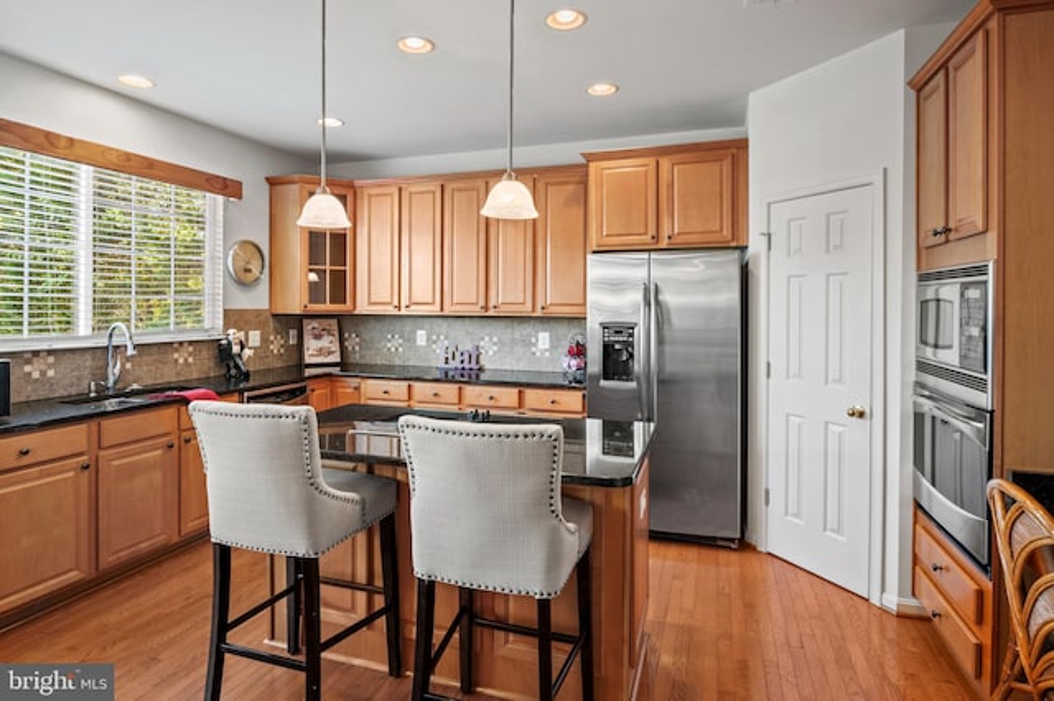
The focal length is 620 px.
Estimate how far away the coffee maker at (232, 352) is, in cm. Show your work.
Edge pixels: (229, 329), (236, 382)
Physical size ≈ 38.5 cm
Apparent size = sqrt((236 - 229)^2 + (382 - 329)^2) = 53 px
Depth = focal length * physical size / apparent size = 620 * 38.5 / 53 = 450.4 cm
